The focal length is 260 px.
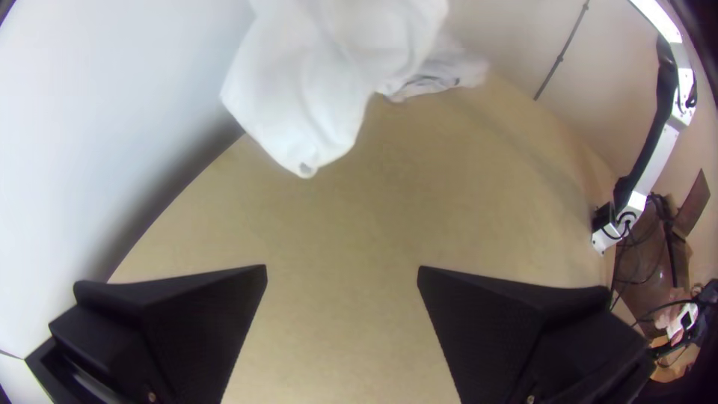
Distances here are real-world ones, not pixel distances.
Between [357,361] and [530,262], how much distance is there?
0.969 ft

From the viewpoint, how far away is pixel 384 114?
17.23 inches

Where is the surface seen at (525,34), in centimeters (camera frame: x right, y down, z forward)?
(68.1, -63.9, 60.3)

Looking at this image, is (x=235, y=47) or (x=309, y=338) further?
(x=235, y=47)

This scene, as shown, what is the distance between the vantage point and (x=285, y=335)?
0.921ft

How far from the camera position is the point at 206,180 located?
0.38 m

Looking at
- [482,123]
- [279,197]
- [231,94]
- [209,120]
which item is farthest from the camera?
[209,120]

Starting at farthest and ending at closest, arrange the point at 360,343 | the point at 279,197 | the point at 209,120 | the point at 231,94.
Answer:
1. the point at 209,120
2. the point at 279,197
3. the point at 360,343
4. the point at 231,94

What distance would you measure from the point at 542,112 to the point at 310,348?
716 millimetres

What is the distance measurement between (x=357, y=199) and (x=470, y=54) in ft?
1.50

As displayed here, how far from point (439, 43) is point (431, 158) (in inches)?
12.98

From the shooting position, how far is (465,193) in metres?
0.37

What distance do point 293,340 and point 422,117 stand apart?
0.42 m

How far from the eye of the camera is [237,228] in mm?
342

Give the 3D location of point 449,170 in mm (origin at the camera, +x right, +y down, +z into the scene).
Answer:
(174, -59, 387)

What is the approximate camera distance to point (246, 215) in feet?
1.15

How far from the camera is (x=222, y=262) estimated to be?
12.58 inches

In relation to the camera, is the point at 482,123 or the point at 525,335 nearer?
the point at 525,335

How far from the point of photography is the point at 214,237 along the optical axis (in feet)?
1.10

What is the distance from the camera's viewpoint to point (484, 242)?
33.3 centimetres

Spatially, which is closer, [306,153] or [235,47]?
[306,153]

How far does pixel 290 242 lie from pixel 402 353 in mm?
203

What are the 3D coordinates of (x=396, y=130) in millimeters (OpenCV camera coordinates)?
(95, -131, 421)
